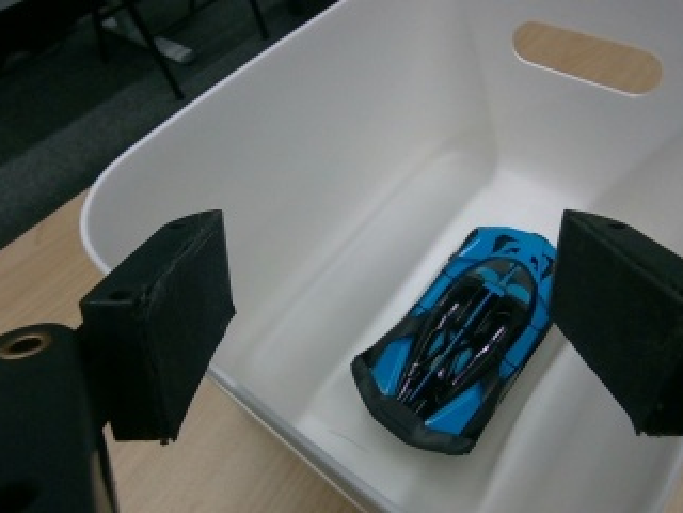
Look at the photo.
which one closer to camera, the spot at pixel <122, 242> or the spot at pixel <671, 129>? spot at pixel <122, 242>
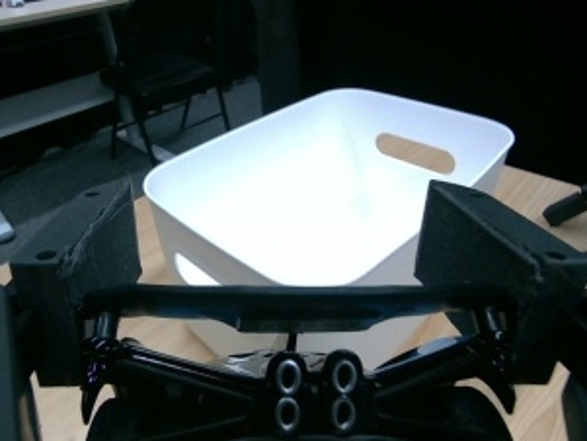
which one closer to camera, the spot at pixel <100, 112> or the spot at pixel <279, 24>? spot at pixel <279, 24>
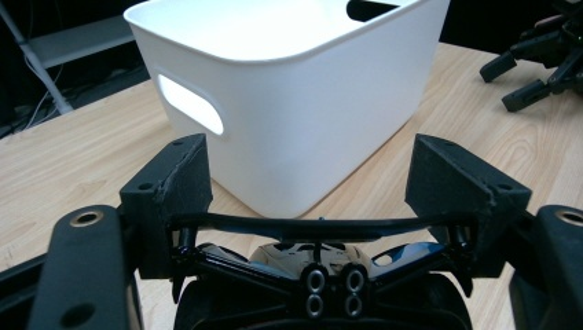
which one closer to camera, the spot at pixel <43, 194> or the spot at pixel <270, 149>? spot at pixel <270, 149>
